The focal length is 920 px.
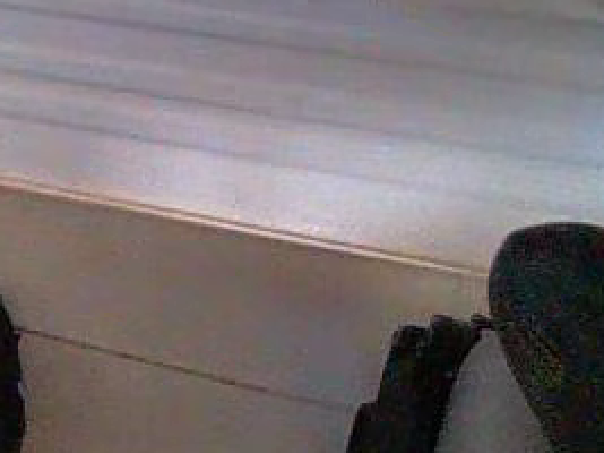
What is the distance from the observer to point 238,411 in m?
0.558

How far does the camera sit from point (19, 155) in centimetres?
46.9

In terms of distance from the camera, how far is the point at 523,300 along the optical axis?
0.101 meters

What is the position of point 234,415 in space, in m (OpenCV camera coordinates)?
(-0.042, 0.112, 0.558)

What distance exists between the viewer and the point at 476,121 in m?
0.445

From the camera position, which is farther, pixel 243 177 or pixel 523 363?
pixel 243 177

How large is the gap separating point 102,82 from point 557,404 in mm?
398

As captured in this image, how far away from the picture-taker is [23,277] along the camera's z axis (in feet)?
1.882

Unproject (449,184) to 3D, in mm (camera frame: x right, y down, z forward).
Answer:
(67, -20, 445)

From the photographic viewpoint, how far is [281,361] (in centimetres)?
55.7

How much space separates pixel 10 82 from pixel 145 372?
0.200 meters

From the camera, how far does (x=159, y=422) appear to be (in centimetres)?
56.1

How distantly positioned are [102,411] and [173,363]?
0.173 feet

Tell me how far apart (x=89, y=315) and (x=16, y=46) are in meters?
0.183

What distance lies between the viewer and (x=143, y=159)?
1.513 ft

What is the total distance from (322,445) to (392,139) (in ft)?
0.655

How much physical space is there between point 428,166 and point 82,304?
9.61 inches

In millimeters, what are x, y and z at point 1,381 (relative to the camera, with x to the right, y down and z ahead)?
(-185, 96, 555)

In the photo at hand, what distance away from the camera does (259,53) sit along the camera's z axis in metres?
0.452
